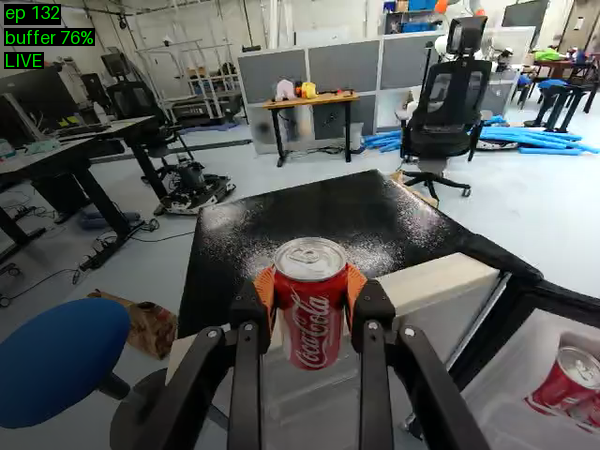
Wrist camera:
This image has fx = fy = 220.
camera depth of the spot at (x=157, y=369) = 101 cm
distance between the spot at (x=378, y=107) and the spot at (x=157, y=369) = 335 cm
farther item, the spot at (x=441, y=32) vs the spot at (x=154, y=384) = the spot at (x=441, y=32)
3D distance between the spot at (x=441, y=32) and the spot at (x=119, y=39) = 751 cm
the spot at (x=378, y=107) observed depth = 289 cm
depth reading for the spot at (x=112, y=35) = 543 cm
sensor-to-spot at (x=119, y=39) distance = 545 cm
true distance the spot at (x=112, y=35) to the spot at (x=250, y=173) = 669 cm
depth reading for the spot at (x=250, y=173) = 275 cm
